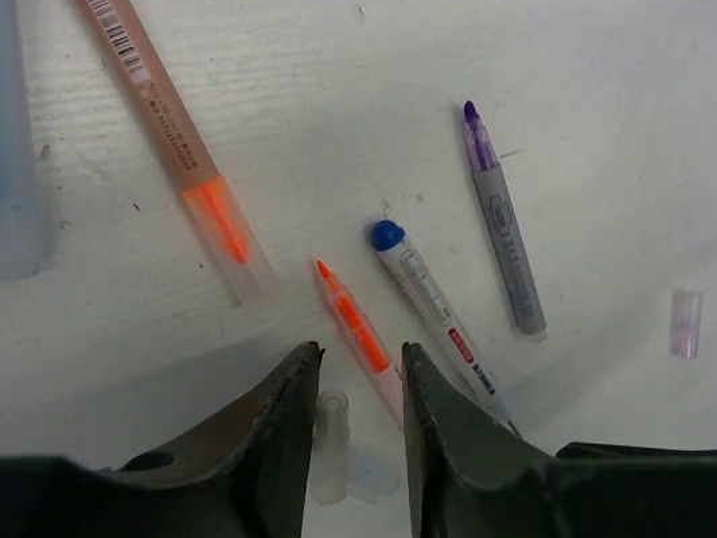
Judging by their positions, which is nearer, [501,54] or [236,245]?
[236,245]

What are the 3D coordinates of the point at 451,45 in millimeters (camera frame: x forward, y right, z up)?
(190, 34, 82)

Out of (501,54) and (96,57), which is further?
(501,54)

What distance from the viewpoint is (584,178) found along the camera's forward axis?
0.237m

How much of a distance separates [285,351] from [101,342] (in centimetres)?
5.4

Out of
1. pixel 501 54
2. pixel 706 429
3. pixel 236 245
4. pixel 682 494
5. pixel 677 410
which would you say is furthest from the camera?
pixel 706 429

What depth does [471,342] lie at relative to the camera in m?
0.203

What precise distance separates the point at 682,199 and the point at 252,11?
25.2 centimetres

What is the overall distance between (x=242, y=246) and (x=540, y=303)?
14.1 cm

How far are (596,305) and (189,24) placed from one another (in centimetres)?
21.5

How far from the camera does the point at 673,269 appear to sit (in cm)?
28.6

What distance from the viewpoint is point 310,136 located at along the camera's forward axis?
16.7 cm

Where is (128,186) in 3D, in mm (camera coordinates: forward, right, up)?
(144, -61, 22)

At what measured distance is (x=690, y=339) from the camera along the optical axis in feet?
0.964

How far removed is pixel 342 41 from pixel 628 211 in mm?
174

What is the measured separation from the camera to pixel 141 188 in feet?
0.479

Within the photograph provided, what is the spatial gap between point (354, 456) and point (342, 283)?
0.064 m

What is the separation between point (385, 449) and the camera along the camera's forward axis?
0.199 meters

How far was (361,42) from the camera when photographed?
172 mm

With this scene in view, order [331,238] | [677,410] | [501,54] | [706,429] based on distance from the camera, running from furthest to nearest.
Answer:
[706,429], [677,410], [501,54], [331,238]

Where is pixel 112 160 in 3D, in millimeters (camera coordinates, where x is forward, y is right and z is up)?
(142, -64, 28)

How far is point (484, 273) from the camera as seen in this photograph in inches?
8.39

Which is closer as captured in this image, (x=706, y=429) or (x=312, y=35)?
(x=312, y=35)
